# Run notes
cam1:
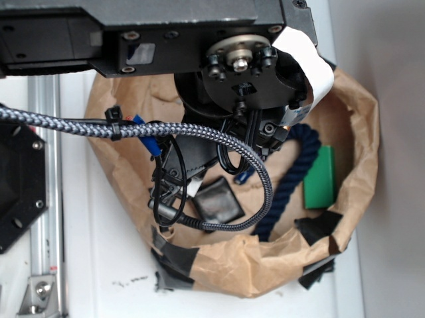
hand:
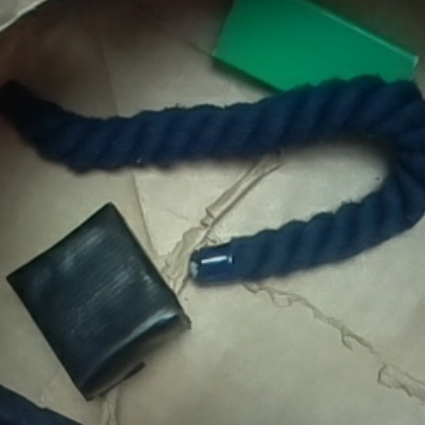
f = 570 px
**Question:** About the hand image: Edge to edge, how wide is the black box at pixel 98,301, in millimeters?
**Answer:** Probably around 40 mm.

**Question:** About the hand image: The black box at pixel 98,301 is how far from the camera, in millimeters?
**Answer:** The black box at pixel 98,301 sits about 173 mm away.

